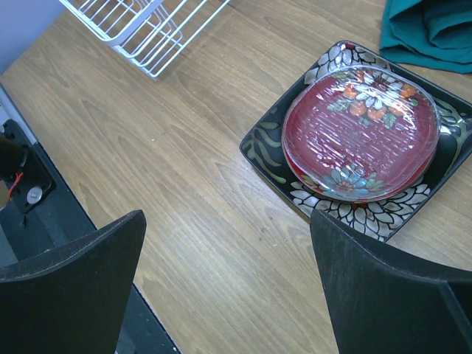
which direction should the gripper slide sideways so it gets farther from the black square floral plate at [379, 219]?

left

Should the gripper move to the right or to the left in order to pull away from the red plate at [361, 130]?

left

Considering only the vertical axis of the image, is the red plate at [361, 130] down or up from the black square floral plate at [379, 219]?

up

